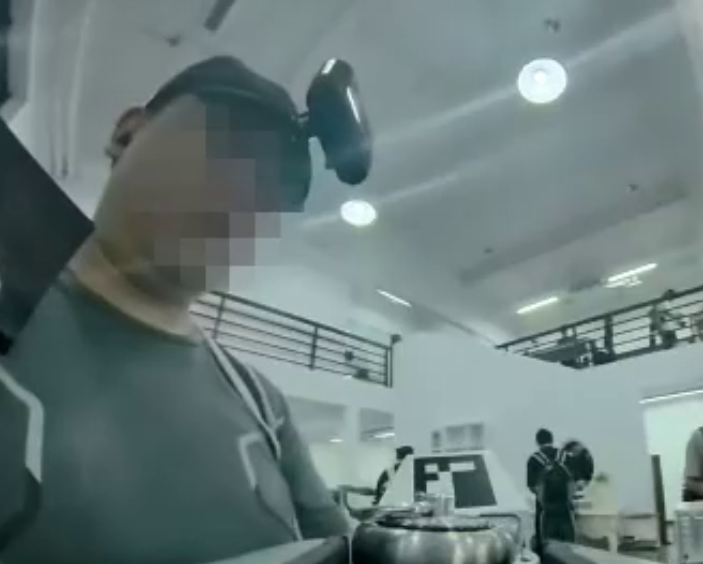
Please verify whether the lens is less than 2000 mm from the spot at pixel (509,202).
No
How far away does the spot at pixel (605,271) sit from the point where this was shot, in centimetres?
568.9 cm
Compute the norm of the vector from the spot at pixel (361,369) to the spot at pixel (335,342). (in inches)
29.6 in
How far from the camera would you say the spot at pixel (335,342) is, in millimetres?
6424 mm
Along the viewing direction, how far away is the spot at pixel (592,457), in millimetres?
2385 mm
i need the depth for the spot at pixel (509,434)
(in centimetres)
325.9 cm
